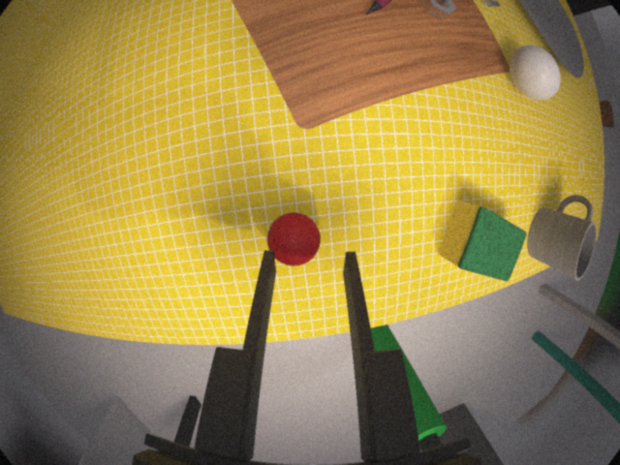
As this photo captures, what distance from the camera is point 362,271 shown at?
20.8 centimetres

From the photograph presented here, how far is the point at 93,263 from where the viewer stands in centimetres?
18.4

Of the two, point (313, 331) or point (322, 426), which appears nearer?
point (313, 331)

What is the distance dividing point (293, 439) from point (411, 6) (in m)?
2.056

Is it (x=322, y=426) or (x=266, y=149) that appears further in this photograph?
(x=322, y=426)

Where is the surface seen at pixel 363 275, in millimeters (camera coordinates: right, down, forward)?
(49, 39, 209)

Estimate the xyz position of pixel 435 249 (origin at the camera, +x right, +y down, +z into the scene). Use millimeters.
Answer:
(124, 17, 209)

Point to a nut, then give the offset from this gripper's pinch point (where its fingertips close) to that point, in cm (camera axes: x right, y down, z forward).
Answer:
(436, 9), offset (12.4, -23.8, -2.7)

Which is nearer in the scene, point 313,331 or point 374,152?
point 374,152

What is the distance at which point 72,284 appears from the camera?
0.614 ft

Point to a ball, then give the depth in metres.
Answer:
[294, 238], 0.154 metres

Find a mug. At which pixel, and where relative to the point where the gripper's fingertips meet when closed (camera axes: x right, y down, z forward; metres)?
(561, 238), offset (0.297, -0.012, 0.006)

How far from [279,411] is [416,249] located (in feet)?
4.650

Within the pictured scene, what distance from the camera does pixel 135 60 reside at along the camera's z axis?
0.136 metres

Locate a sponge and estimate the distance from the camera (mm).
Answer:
(481, 241), 167 mm

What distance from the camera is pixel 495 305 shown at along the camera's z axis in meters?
1.047

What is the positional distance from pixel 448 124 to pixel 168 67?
0.853 feet

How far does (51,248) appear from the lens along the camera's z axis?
0.172m

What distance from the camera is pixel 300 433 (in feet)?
3.980

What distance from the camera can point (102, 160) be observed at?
158mm

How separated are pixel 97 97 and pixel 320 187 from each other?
25.0cm
